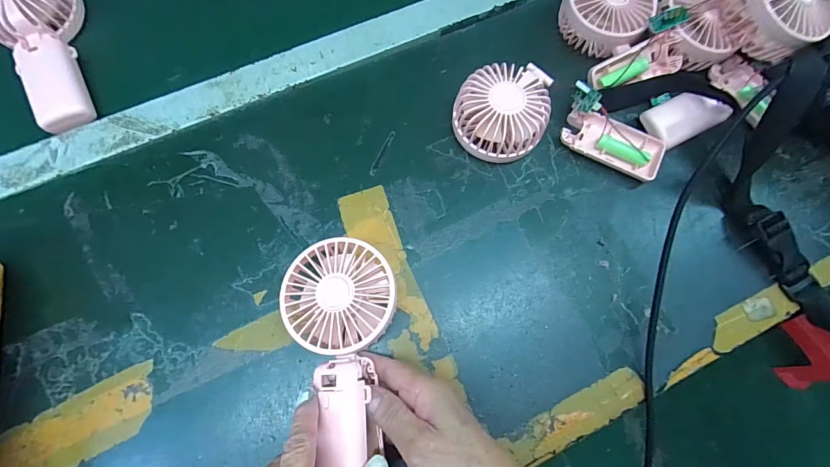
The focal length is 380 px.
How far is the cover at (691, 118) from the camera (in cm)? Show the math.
Edge pixels: (649, 134), (716, 100)
True span ≈ 7.3 cm
Span in pixels = √((716 − 649)² + (134 − 100)²) = 75 px
Distance = focal length × true span ÷ span in pixels = 380 × 7.3 ÷ 75 = 37.0 cm
